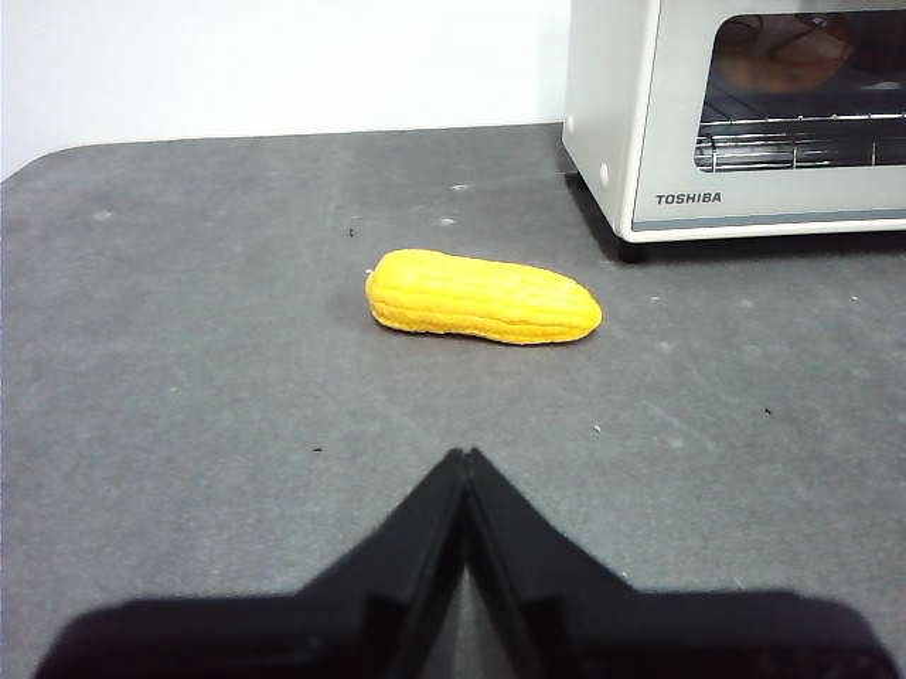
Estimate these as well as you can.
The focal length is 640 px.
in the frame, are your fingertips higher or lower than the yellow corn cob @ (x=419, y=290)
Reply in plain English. The fingertips are lower in the frame.
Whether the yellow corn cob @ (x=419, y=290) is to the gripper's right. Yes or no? no
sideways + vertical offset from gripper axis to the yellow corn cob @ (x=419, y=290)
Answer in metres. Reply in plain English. It's 0.025 m left and 0.027 m down in the gripper's frame.
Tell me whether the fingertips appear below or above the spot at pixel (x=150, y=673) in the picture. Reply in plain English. In the picture, the fingertips are above the spot at pixel (x=150, y=673).
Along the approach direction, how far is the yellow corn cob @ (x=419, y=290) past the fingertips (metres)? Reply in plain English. Something like 0.237 m.
